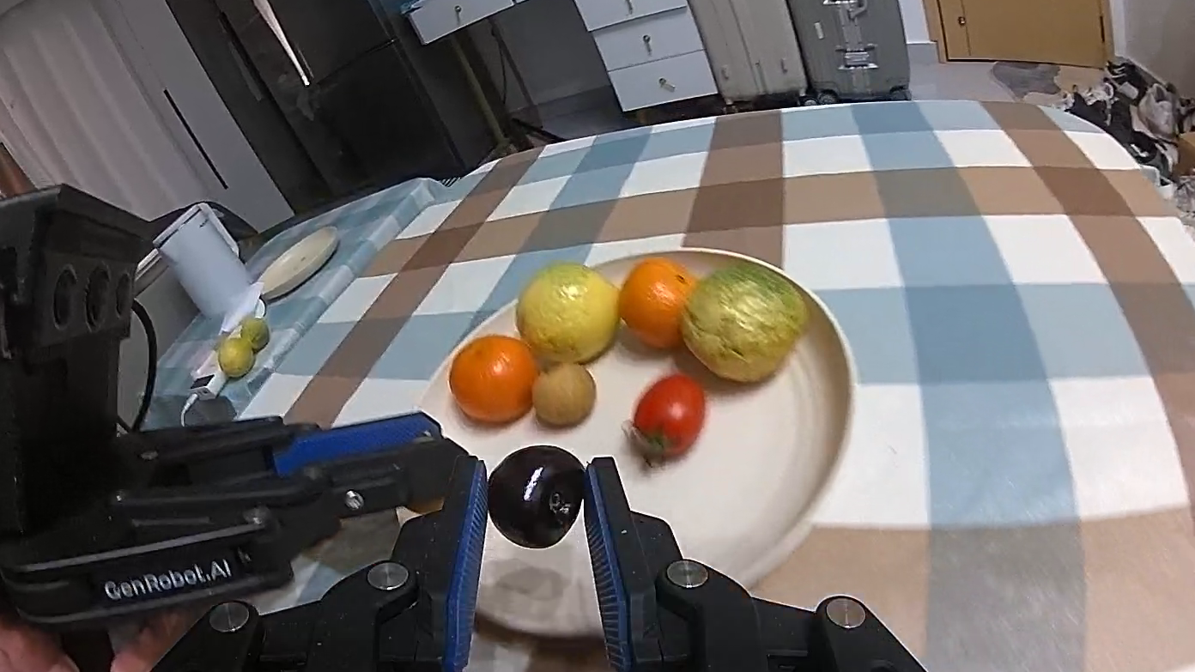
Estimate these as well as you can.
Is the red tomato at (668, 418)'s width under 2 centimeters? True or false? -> false
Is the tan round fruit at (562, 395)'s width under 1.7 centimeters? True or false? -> false
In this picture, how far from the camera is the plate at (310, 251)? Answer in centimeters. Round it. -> 94 centimeters
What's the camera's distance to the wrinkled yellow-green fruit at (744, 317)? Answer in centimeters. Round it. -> 19 centimeters
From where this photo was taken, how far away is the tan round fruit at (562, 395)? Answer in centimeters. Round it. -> 23 centimeters
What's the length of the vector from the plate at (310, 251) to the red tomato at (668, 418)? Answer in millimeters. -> 905 millimeters
